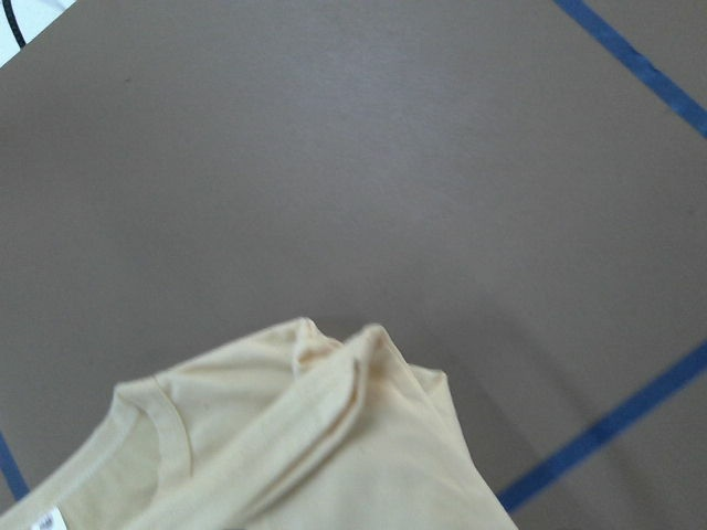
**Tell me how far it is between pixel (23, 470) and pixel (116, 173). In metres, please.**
Just about 0.179 m.

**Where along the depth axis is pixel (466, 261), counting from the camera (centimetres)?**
25.4 cm.

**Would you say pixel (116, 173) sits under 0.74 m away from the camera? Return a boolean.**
true

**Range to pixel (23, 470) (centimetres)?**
I'd estimate 28.8 cm.

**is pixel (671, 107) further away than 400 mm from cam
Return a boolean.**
false

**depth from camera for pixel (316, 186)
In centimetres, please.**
28.0 cm from the camera.

